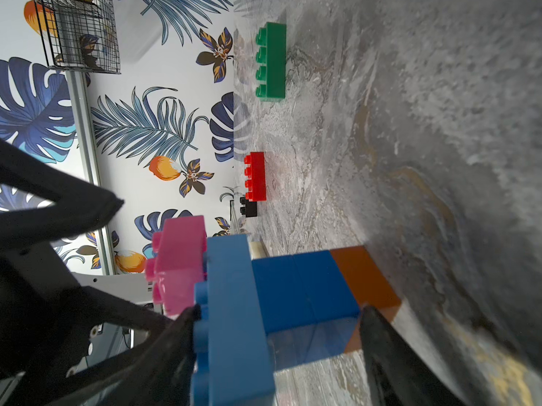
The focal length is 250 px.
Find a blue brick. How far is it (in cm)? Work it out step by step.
Position in the image: (286, 309)
Edge pixels: (273, 257), (291, 328)
Apparent span = √((291 - 273)² + (328 - 257)²) = 73 px
Physical span ≈ 2.9 cm
Depth = focal length · physical span / apparent span = 250 · 2.9 / 73 = 9.9 cm
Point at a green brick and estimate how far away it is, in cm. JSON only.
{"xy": [271, 34], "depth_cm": 23.0}
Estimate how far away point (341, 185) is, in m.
0.143
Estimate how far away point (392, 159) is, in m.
0.103
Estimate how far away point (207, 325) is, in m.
0.085
